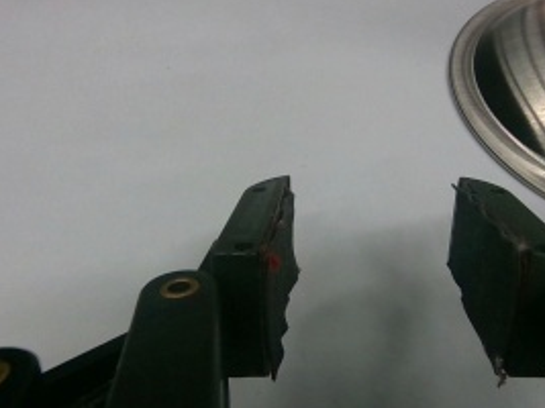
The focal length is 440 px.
- camera range to the surface at <54, 105>: 18.7 centimeters
- camera range to the surface at <211, 47>: 19.7 centimeters
- camera range to the surface at <250, 349>: 7.2 centimeters
